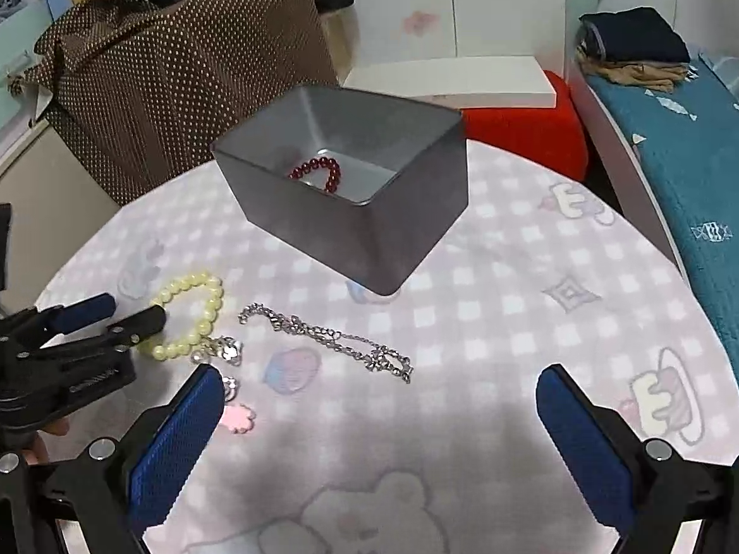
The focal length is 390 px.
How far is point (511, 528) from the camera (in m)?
0.13
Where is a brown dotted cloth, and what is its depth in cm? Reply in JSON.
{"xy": [146, 83], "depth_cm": 55.5}
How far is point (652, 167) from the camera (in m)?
0.65
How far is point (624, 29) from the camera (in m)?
0.79
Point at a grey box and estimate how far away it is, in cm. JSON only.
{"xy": [290, 131], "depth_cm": 28.8}
